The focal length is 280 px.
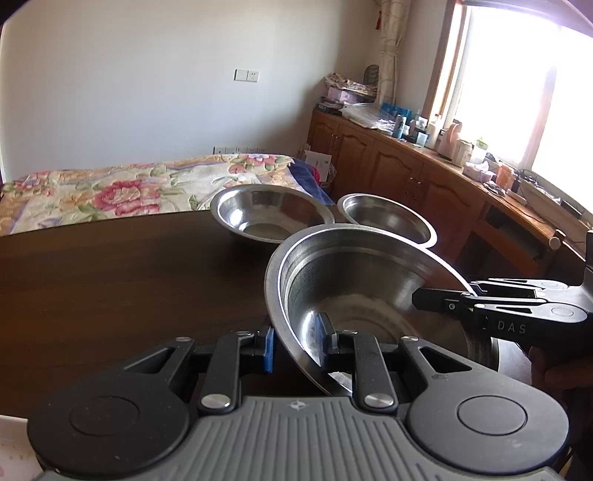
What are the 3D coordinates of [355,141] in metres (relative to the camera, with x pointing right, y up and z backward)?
(0.376, 0.769, -1.690)

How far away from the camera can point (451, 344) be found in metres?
0.18

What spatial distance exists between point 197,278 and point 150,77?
1.88 meters

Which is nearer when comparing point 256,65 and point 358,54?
point 256,65

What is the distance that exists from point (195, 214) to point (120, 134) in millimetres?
1792

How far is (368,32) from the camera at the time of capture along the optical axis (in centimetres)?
172.2

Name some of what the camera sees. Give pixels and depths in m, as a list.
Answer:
- shallow steel bowl [271, 217]: 0.334 m
- dark wooden tabletop [111, 281]: 0.218 m
- flowered bed [111, 189]: 0.871 m
- large steel basin [356, 296]: 0.232 m

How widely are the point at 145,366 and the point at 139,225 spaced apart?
0.892ft

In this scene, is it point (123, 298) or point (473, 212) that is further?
point (473, 212)

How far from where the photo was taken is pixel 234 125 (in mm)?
1861

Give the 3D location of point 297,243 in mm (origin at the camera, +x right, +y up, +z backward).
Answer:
(-1, 10, -197)

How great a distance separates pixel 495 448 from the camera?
36 mm

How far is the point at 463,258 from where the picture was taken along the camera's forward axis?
1170 mm

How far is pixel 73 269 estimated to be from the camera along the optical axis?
21.3cm

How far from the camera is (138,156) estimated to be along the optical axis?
5.433ft

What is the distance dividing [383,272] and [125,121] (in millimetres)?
2001

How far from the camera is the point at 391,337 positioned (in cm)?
21.1
